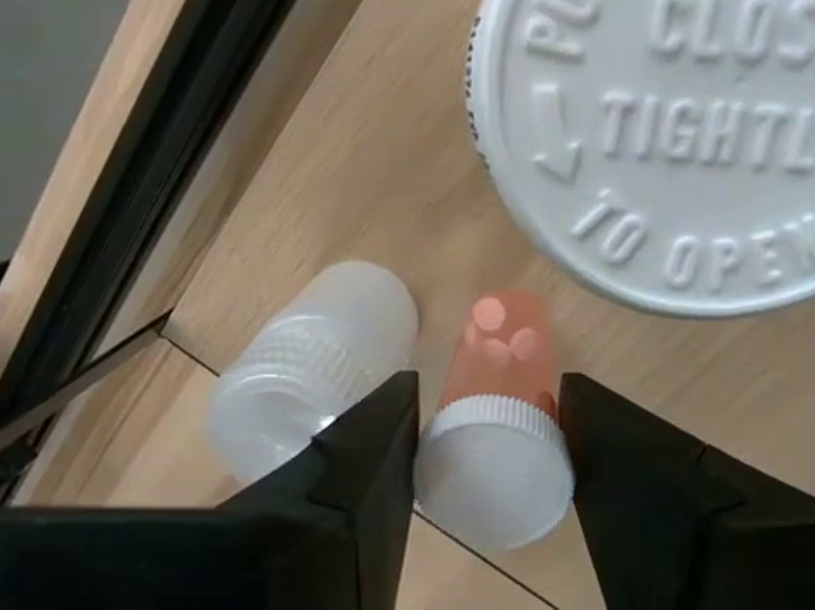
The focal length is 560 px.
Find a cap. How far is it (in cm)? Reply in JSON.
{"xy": [491, 468], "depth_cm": 8.6}
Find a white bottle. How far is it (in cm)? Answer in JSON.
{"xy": [349, 307], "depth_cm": 16.0}
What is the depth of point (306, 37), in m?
0.170
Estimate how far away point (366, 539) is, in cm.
6.2
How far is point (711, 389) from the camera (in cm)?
19.5
